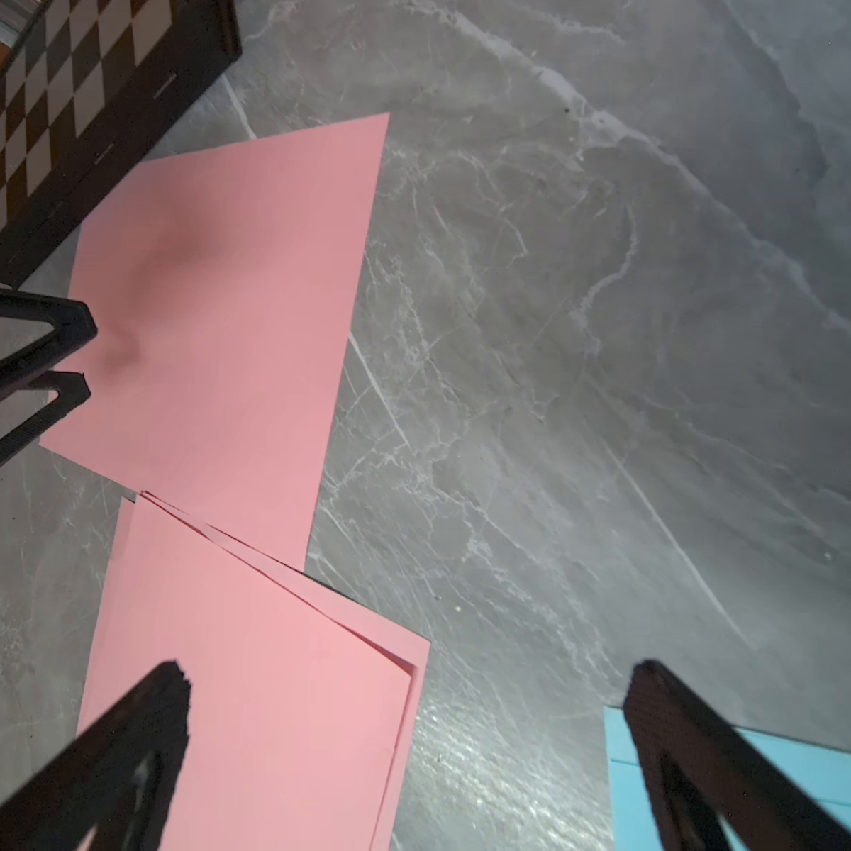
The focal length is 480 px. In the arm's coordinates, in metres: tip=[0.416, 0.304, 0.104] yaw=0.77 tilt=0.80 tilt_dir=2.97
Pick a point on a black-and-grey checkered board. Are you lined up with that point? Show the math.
Black-and-grey checkered board: at (89, 40)
Going straight down, the gripper lands at: (542, 604)
Error right in the image: about -0.287 m
Error up in the image: about 0.322 m
Image right, in the arm's axes = (cos(yaw), sin(yaw)) = (cos(0.77), sin(0.77)) = (0.718, 0.696)
Image up, in the arm's axes = (-sin(yaw), cos(yaw)) = (-0.696, 0.718)
Move = error right * image right + error up * image up = -0.287 * (0.718, 0.696) + 0.322 * (-0.696, 0.718) = (-0.430, 0.031) m
New position = tip + move = (0.416, 0.304) + (-0.430, 0.031) = (-0.014, 0.335) m
Length of the move = sqrt((-0.430)^2 + 0.031^2) = 0.431 m
Lined up (within 0.02 m)? 0.431 >= 0.02, so no
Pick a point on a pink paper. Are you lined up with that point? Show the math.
Pink paper: at (218, 267)
Going straight down, the gripper lands at: (542, 604)
Error right in the image: about -0.189 m
Error up in the image: about 0.161 m
Image right, in the arm's axes = (cos(yaw), sin(yaw)) = (cos(0.77), sin(0.77)) = (0.718, 0.696)
Image up, in the arm's axes = (-sin(yaw), cos(yaw)) = (-0.696, 0.718)
Move = error right * image right + error up * image up = -0.189 * (0.718, 0.696) + 0.161 * (-0.696, 0.718) = (-0.248, -0.016) m
New position = tip + move = (0.416, 0.304) + (-0.248, -0.016) = (0.168, 0.288) m
Length of the move = sqrt((-0.248)^2 + (-0.016)^2) = 0.249 m
Lined up (within 0.02 m)? 0.249 >= 0.02, so no
